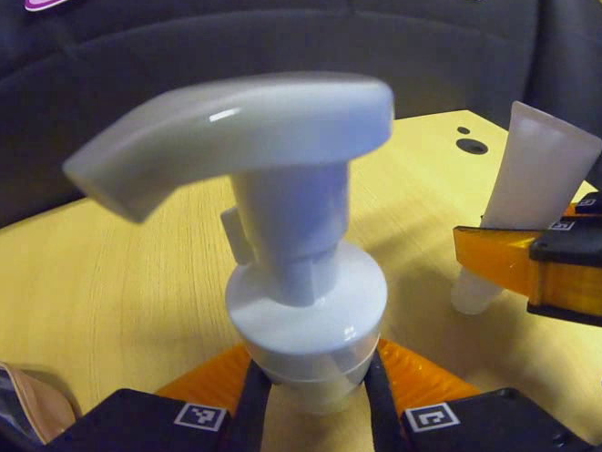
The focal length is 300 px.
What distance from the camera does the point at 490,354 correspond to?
7.75 inches

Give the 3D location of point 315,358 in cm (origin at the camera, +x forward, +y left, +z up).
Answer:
(7.7, -0.3, -4.3)

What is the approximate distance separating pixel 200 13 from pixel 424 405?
1.241 ft

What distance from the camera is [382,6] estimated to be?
26.6 cm

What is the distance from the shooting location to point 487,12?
0.297 metres

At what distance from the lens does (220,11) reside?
22.3cm

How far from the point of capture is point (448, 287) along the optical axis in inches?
10.20

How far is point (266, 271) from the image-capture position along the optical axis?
75 millimetres

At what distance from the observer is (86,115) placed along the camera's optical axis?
25.3 centimetres

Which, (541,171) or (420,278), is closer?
(541,171)

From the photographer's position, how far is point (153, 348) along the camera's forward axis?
0.242 metres

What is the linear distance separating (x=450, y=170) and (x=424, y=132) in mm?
124

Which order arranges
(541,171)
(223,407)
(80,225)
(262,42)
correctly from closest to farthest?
(223,407) → (541,171) → (262,42) → (80,225)

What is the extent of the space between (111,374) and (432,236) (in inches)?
15.46

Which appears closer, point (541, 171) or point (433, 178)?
point (541, 171)

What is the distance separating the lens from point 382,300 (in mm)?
83

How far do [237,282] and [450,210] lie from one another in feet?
1.077

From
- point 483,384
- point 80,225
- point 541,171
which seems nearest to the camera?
point 541,171

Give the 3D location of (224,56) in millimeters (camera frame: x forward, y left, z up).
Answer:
(271, 91, 211)

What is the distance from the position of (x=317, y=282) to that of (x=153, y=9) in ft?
1.077

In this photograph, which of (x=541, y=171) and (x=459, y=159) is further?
(x=459, y=159)

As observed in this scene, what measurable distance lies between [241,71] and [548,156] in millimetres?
318

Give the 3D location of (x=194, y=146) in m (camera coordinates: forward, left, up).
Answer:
(0.044, 0.017, 0.014)
